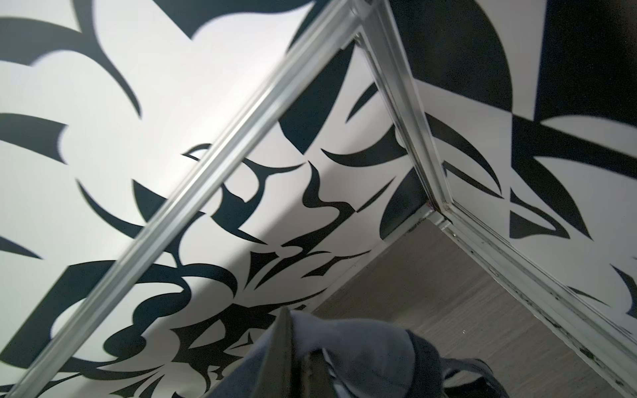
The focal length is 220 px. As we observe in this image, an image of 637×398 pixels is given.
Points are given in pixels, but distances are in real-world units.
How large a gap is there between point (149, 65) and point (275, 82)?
0.128m

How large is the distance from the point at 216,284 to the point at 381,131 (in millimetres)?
393

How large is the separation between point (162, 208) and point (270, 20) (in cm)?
25.7

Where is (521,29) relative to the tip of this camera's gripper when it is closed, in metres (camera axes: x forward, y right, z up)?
(0.074, 0.164, 0.172)

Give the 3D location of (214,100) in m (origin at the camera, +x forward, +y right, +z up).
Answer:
(0.260, -0.108, 0.109)

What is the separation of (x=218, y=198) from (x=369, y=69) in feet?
0.886

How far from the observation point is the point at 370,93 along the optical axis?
0.314 meters

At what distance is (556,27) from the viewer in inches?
5.95

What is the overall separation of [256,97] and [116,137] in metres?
0.161

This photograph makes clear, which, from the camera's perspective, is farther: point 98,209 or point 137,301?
point 137,301

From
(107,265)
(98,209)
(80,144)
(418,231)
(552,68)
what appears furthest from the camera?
(418,231)

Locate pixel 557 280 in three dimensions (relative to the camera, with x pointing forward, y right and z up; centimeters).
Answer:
(31.7, 35.8, -10.6)

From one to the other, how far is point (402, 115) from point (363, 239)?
26.4 centimetres

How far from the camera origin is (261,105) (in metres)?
0.273

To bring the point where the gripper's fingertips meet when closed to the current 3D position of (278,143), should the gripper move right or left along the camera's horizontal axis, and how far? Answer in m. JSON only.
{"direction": "left", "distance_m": 0.038}

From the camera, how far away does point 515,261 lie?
37.0 cm

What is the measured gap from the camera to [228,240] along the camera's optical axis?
37.9 centimetres

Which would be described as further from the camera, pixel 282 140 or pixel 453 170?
pixel 453 170

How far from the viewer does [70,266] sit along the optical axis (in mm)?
309

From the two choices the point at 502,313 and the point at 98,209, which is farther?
the point at 502,313

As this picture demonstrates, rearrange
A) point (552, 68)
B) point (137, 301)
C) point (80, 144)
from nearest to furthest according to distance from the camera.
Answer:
point (552, 68)
point (80, 144)
point (137, 301)

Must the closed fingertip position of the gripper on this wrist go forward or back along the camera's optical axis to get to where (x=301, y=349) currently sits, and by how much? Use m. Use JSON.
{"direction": "back", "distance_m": 0.020}

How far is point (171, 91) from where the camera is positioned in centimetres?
24.2

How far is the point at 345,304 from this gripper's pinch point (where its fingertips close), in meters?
0.471

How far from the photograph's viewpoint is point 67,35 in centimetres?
19.9

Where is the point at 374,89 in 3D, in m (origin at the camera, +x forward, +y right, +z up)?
(0.313, 0.096, 0.146)

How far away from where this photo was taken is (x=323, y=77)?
280mm
